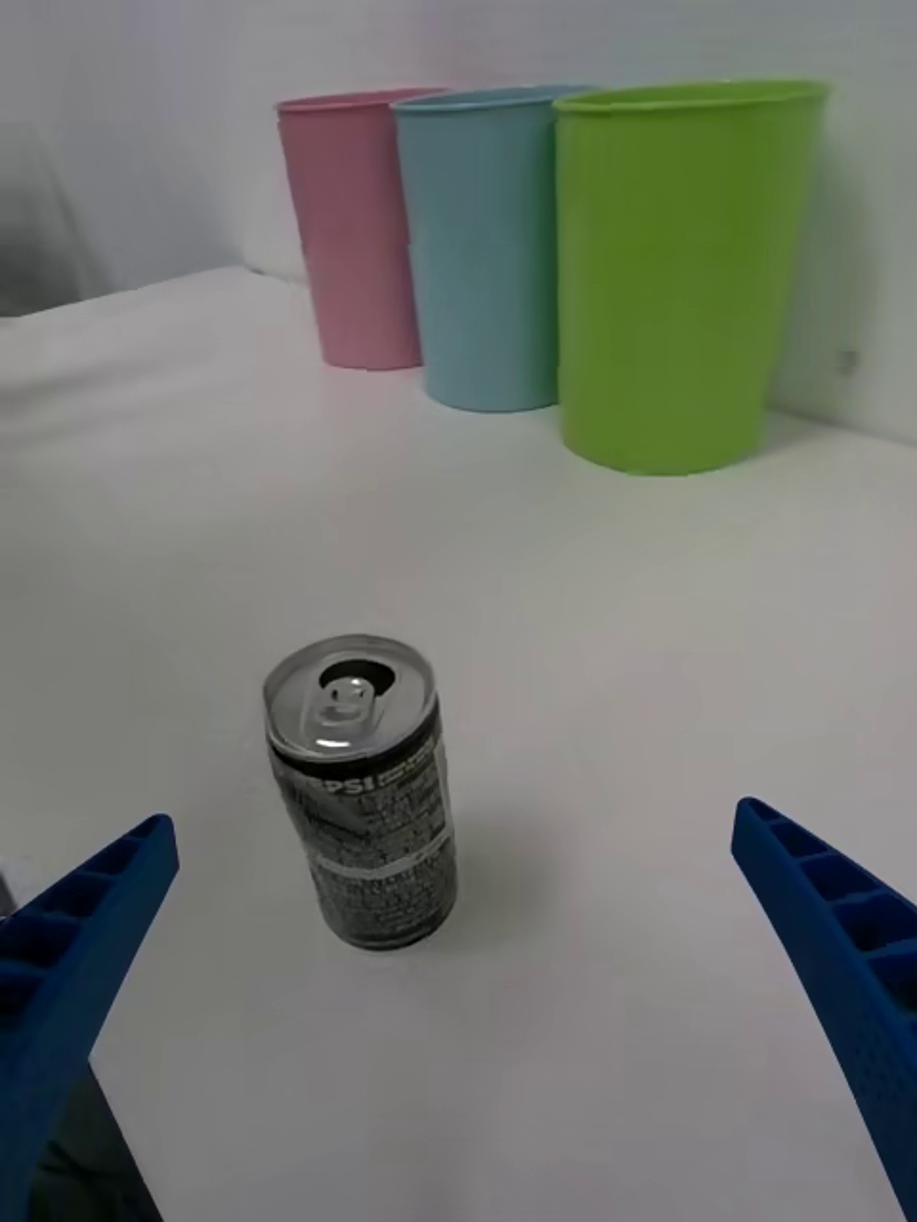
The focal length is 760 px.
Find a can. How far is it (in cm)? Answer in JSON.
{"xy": [358, 753], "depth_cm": 20.2}
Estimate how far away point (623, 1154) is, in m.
0.210
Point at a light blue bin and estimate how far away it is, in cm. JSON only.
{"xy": [478, 193], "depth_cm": 53.7}
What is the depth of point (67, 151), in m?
1.435
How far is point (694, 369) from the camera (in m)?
0.485
